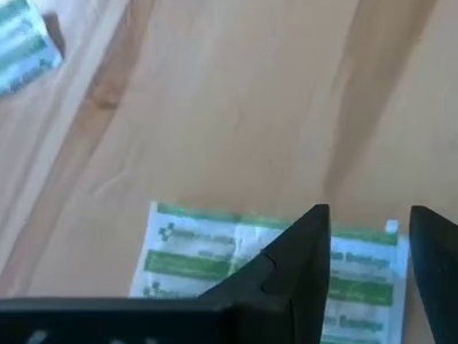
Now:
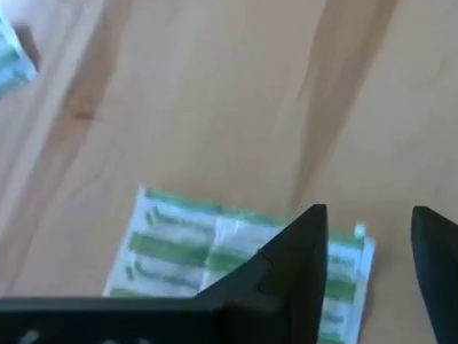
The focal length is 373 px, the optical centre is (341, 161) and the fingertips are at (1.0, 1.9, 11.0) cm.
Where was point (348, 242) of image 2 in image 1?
[380, 242]
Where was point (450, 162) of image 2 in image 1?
out of view
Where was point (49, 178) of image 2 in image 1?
[71, 169]
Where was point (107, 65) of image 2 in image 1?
[133, 53]
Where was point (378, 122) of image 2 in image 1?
[417, 118]
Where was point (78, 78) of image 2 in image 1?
[104, 66]
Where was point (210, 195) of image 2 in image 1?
[231, 201]
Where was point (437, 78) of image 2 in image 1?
out of view
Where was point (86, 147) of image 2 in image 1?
[109, 137]
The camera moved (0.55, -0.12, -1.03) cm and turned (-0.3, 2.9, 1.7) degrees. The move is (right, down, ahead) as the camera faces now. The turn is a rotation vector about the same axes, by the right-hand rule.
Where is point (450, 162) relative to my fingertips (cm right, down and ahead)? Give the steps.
Same point in image 1: out of view, so can't triangulate
Depth by eye ≈ 14.3 cm
Right of the camera = (x - centre x) × depth / focal length = (450 - 341) × 14.3 / 373 = 4.2 cm
Down from the camera = (y - centre y) × depth / focal length = (162 - 161) × 14.3 / 373 = 0.0 cm
From the fingertips = (right, down, depth) - fingertips = (4.2, 0.0, 14.3) - (1.0, 1.9, 11.0) = (3.2, -1.9, 3.3) cm
Would closing now pinch that exact spot? no
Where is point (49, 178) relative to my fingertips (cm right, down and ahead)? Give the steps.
Same point in image 1: (71, 169)
Lens distortion: small
Without the rotation = (71, 169) rotated by (0.3, -2.9, -1.7) degrees = (42, 176)
Disparity in x = 42 - 49 = -7 px, too small to triangulate
Depth by eye ≈ 14.2 cm
Right of the camera ≈ -11.3 cm
Down from the camera ≈ 0.6 cm
From the fingertips = (right, down, depth) - fingertips = (-11.3, 0.6, 14.2) - (1.0, 1.9, 11.0) = (-12.3, -1.3, 3.2) cm
Would closing now pinch that exact spot? no
